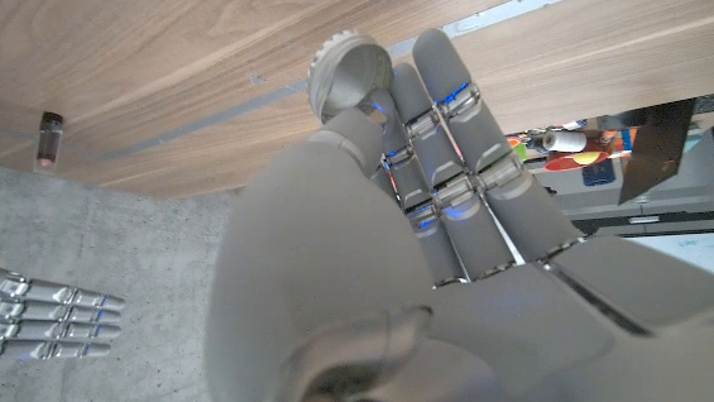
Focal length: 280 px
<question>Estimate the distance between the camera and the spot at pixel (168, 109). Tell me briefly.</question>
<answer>About 0.385 m from the camera.</answer>
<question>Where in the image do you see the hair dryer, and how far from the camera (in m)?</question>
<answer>I'd need a view that shows the hair dryer, and this one doesn't.</answer>
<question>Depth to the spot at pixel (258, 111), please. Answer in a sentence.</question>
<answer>It's about 0.376 m away.</answer>
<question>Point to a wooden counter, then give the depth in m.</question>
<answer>(157, 87), 0.349 m</answer>
